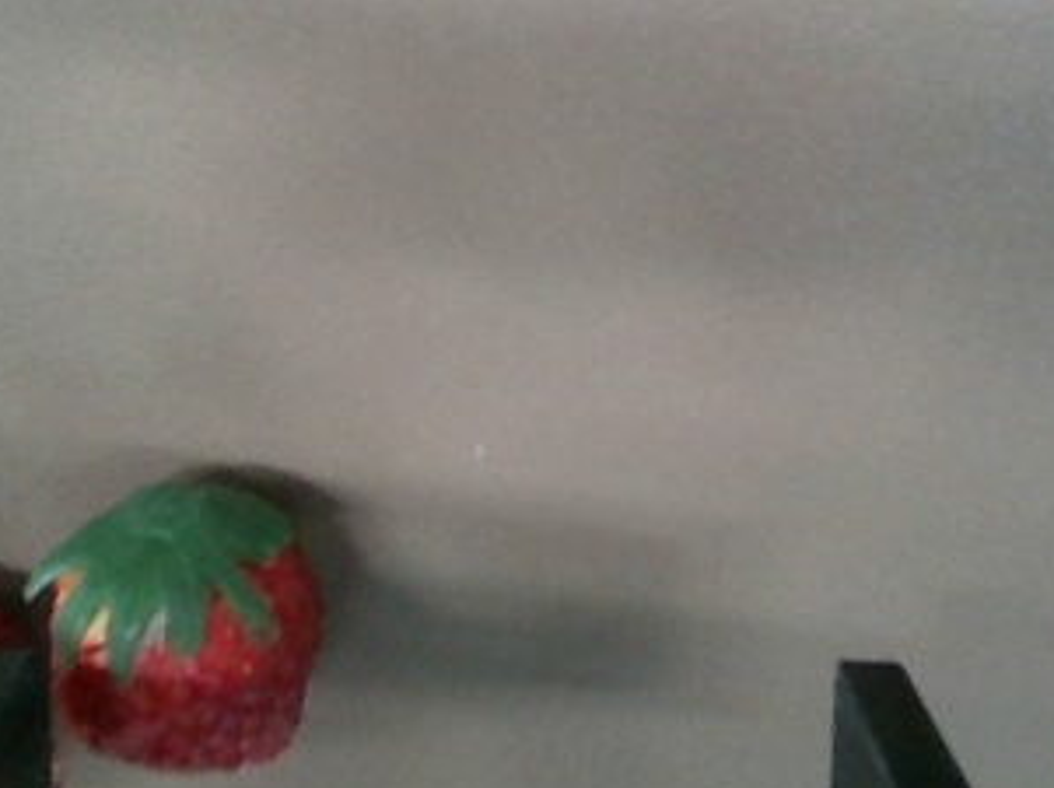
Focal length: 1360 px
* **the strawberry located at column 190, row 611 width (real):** 3 cm
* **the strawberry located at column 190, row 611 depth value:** 15 cm
